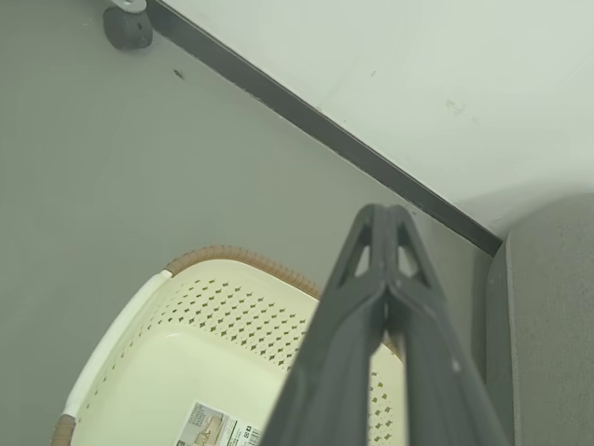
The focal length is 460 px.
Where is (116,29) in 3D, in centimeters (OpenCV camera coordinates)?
(-24.7, -27.1, 67.1)

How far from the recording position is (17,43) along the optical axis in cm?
61.3

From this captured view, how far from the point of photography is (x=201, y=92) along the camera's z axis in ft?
2.384

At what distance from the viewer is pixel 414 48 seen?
0.617 metres

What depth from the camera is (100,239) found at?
1.822ft

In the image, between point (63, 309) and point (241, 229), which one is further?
point (241, 229)

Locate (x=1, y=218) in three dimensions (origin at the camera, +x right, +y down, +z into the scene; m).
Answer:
(-0.298, -0.005, 0.517)

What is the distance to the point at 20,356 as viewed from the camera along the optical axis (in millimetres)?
472

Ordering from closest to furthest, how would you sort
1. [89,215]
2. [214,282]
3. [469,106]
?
1. [214,282]
2. [89,215]
3. [469,106]

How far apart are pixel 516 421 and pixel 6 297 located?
60.0cm

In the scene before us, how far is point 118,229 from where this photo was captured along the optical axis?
57.2 cm

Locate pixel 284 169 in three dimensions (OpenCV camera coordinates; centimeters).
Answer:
(-1.3, -8.5, 74.0)

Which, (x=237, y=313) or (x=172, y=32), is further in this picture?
(x=172, y=32)

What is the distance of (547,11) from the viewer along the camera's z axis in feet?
1.695

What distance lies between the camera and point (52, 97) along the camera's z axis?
1.987ft

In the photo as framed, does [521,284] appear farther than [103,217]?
Yes

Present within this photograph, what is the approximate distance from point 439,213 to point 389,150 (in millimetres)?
167

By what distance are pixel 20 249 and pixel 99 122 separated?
191mm

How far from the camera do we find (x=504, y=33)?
0.556m

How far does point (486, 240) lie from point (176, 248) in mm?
578

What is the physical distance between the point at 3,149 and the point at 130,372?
281 mm

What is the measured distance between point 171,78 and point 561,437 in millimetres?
720

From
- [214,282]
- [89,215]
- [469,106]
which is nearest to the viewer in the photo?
[214,282]
